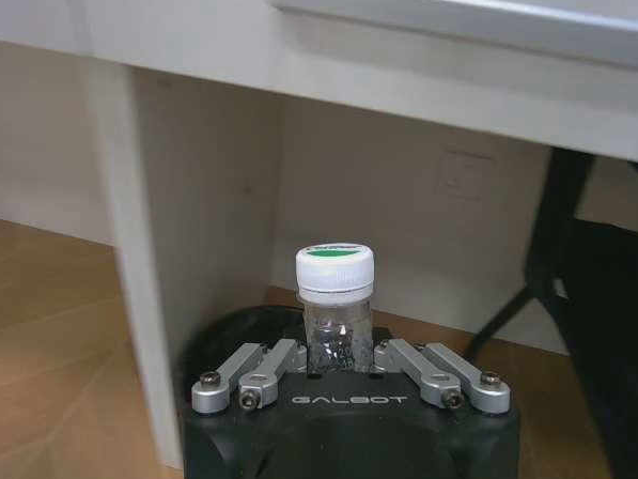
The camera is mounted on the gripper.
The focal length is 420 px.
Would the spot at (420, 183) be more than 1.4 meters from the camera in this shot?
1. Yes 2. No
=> 2.
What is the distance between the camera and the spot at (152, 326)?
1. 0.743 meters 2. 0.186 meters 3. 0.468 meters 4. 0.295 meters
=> 3.
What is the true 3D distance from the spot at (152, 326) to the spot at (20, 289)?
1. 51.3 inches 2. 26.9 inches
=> 2.
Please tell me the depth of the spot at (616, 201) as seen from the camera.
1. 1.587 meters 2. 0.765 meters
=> 2.
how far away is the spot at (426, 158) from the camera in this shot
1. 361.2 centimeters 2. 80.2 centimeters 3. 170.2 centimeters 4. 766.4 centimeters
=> 2.
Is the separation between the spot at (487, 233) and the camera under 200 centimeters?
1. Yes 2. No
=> 1.
